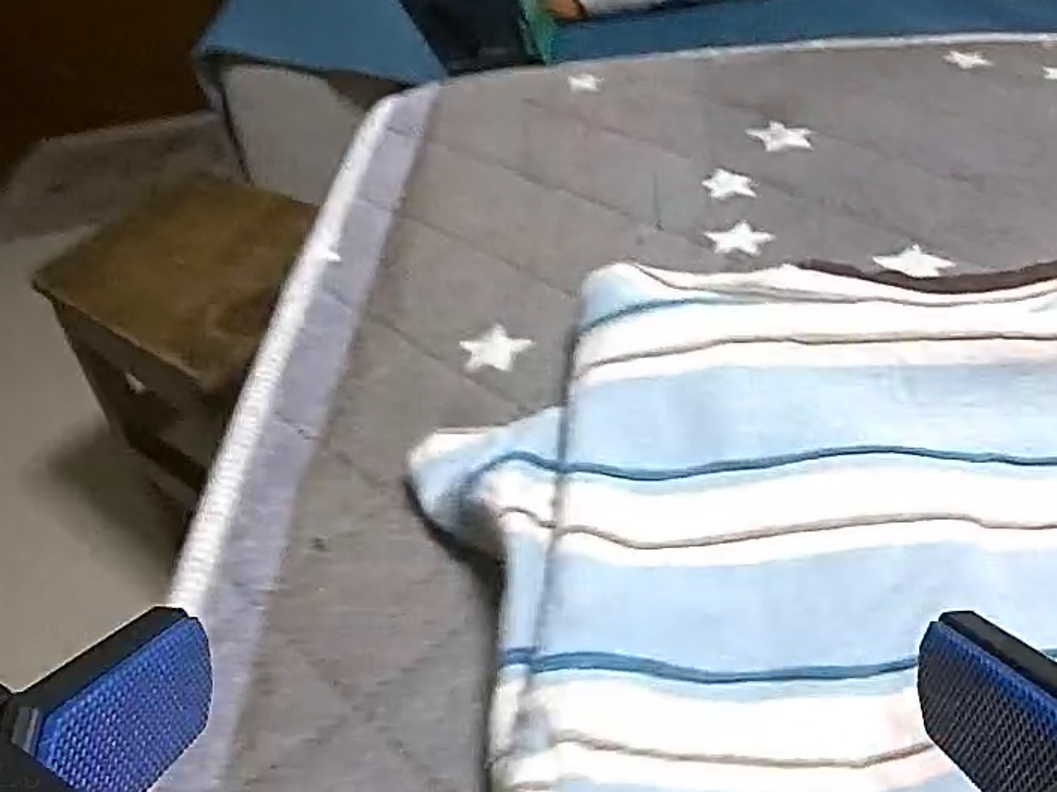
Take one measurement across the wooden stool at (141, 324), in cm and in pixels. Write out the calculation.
True size: about 27.8 cm
Endpoints: (105, 414), (203, 176)
Size in pixels = sqrt((203 - 105)^2 + (414 - 176)^2) = 257 px
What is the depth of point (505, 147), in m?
0.53
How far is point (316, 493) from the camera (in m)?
0.34
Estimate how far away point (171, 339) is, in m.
0.94
